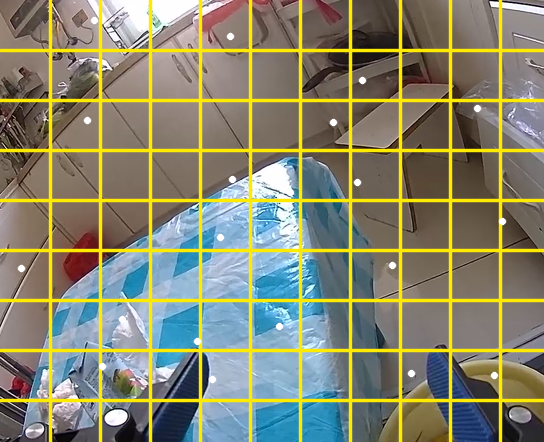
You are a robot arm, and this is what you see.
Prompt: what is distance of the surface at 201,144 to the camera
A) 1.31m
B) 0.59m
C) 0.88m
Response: A

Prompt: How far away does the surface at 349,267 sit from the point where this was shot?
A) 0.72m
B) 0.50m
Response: B

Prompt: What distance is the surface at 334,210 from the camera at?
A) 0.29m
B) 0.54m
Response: B

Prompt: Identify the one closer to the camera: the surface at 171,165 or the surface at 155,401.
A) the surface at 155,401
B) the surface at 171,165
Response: A

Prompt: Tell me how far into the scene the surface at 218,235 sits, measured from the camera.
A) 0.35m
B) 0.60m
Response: A

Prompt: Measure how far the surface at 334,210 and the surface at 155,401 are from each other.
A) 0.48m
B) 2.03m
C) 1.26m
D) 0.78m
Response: A

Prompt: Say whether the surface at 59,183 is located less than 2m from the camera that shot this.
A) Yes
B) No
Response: A

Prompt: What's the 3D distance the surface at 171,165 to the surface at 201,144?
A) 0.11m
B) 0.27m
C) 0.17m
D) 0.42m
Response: C

